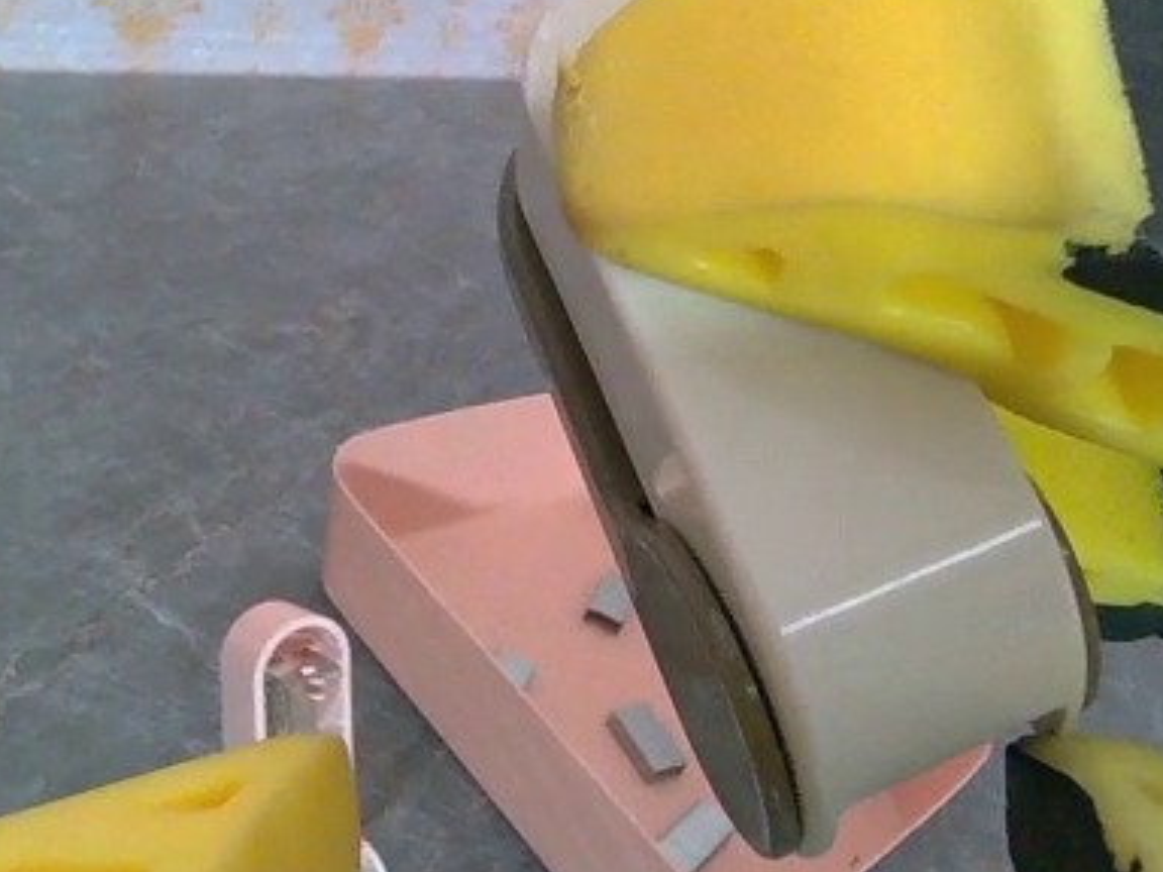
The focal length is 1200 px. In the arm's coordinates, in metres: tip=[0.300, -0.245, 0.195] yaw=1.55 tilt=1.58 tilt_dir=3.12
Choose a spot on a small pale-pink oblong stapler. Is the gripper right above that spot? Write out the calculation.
Small pale-pink oblong stapler: pixel (840, 528)
Where the gripper would land: (687, 788)
Offset right in the picture ≈ -0.001 m
Offset up in the picture ≈ -0.004 m
Picture right, in the arm's axes = (cos(yaw), sin(yaw)) = (cos(1.55), sin(1.55)) = (0.021, 1.000)
Picture up, in the arm's axes = (-sin(yaw), cos(yaw)) = (-1.000, 0.021)
Move = offset right * picture right + offset up * picture up = -0.001 * (0.021, 1.000) + (-0.004) * (-1.000, 0.021) = (0.004, -0.001) m
Goal = tip + move = (0.300, -0.245) + (0.004, -0.001) = (0.304, -0.246) m
Length of the move = sqrt(0.004^2 + (-0.001)^2) = 0.004 m
Lined up (within 0.02 m)? 0.004 < 0.02, so yes
